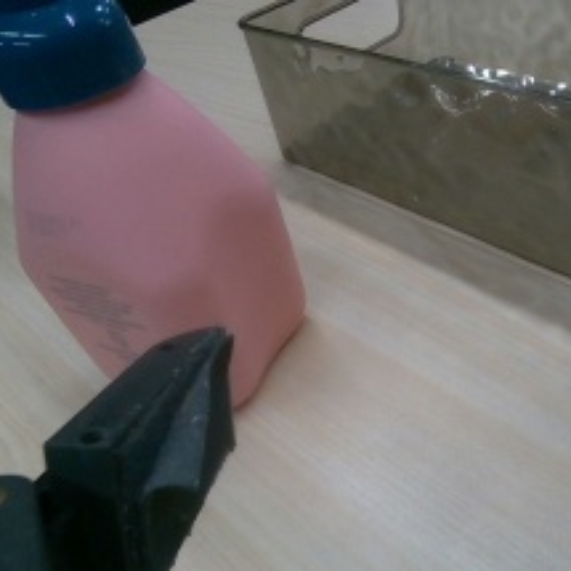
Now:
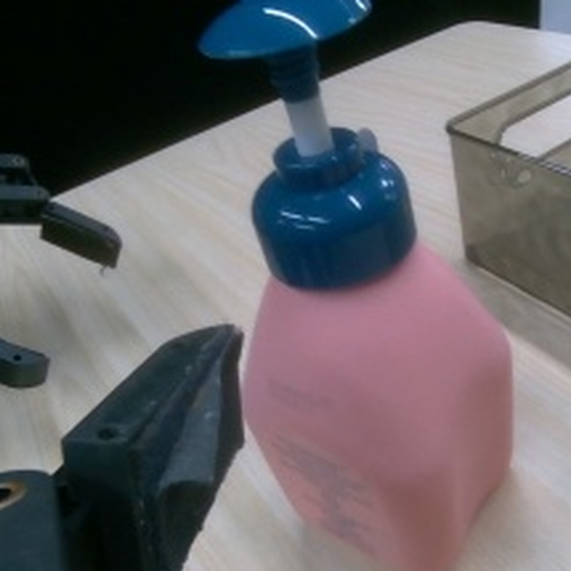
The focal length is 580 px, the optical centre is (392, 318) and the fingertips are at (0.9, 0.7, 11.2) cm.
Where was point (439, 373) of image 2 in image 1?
[183, 192]
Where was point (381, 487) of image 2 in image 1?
[144, 301]
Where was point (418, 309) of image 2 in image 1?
[152, 130]
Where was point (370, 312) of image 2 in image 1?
[102, 130]
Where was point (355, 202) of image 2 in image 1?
[70, 20]
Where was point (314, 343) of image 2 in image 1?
[54, 166]
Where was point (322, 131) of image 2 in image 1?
out of view
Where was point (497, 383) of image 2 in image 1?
[260, 217]
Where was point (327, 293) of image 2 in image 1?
[56, 114]
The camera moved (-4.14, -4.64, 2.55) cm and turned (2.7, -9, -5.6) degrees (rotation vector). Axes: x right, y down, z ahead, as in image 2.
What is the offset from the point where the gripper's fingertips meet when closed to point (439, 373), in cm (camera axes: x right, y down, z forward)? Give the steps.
Match in image 1: (183, 192)
Lens distortion: small
Corrected for the turn = (183, 192) rotated by (-2.7, 9, 5.6) degrees = (294, 210)
Disparity in y = 210 − 373 = -163 px
Pixels from centre = 210 − 318 = -108 px
Depth = (focal length × move down − pixels from centre × move ahead) ÷ disparity = (580 × (-4.64) − (-108) × 2.55) ÷ (-163) = (-2691.2 − (-275.4)) ÷ (-163) = -2415.8 ÷ (-163) = 14.8 cm
Right of the camera = (x − centre x) × depth ÷ focal length = (439 − 392) × 14.8 ÷ 580 = 1.2 cm
Down from the camera = (y − centre y) × depth ÷ focal length = (373 − 318) × 14.8 ÷ 580 = 1.4 cm
Offset = (right, down, depth) − fingertips = (1.2, 1.4, 14.8) − (0.9, 0.7, 11.2) = (0.3, 0.7, 3.6) cm
Between the fingers? no
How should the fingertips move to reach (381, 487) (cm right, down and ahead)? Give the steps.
Match in image 1: (144, 301)
Lens distortion: small
Corrected for the turn = (144, 301) rotated by (-2.7, 9, 5.6) degrees = (247, 310)
Disparity in y = 310 − 487 = -177 px
Pixels from centre = 310 − 318 = -8 px
Depth = (focal length × move down − pixels from centre × move ahead) ÷ disparity = (580 × (-4.64) − (-8) × 2.55) ÷ (-177) = (-2691.2 − (-20.4)) ÷ (-177) = -2670.8 ÷ (-177) = 15.1 cm
Right of the camera = (x − centre x) × depth ÷ focal length = (381 − 392) × 15.1 ÷ 580 = -0.3 cm
Down from the camera = (y − centre y) × depth ÷ focal length = (487 − 318) × 15.1 ÷ 580 = 4.4 cm
Offset = (right, down, depth) − fingertips = (-0.3, 4.4, 15.1) − (0.9, 0.7, 11.2) = (-1.2, 3.7, 3.9) cm
Between the fingers? no
